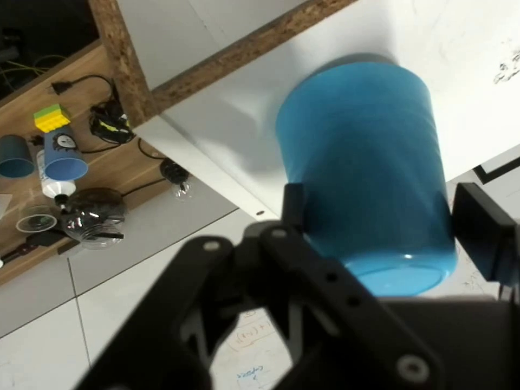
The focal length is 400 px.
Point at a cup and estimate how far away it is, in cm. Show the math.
Location: (14, 161)
Edge pixels: (15, 135), (15, 177)
Apparent size = 177 − 135 = 42 px
Real size ≈ 10.2 cm
Depth = focal length × real size / apparent size = 400 × 10.2 / 42 = 97.1 cm
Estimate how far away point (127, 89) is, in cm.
17.6
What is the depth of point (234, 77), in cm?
17.3
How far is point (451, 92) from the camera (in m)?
0.24
